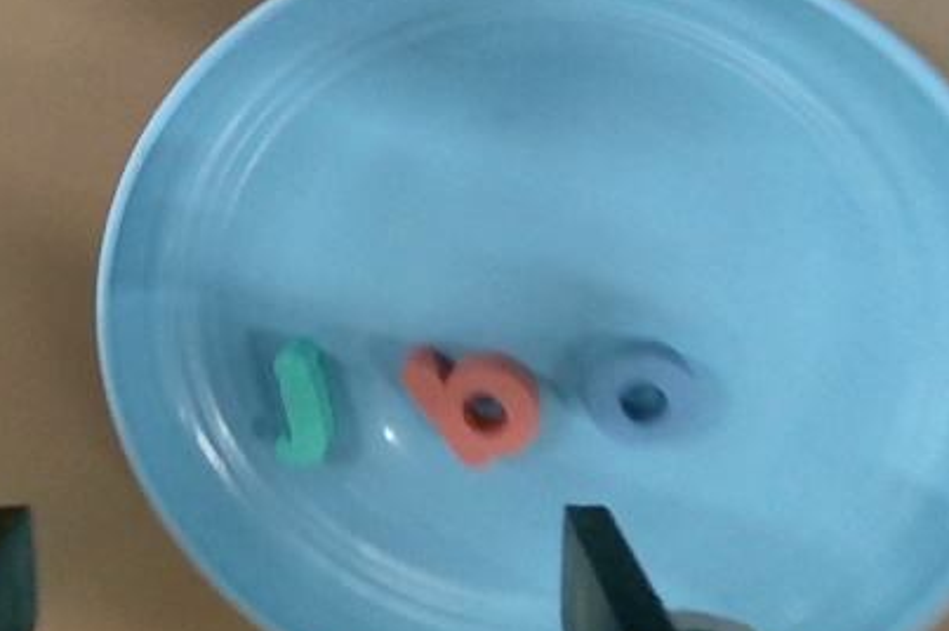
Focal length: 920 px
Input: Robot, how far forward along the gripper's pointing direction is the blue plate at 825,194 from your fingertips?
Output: Ignoring sideways offset, the blue plate at 825,194 is ahead of the fingertips along the approach axis by 0.028m.
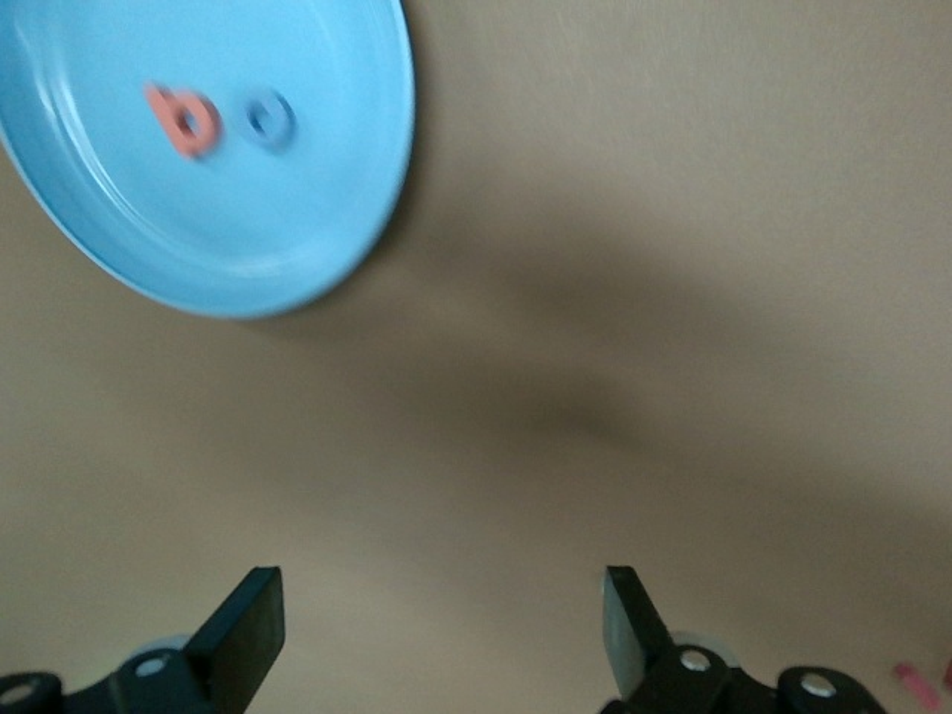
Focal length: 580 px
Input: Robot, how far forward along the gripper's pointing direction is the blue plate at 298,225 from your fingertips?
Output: Ignoring sideways offset, the blue plate at 298,225 is ahead of the fingertips along the approach axis by 0.115m.
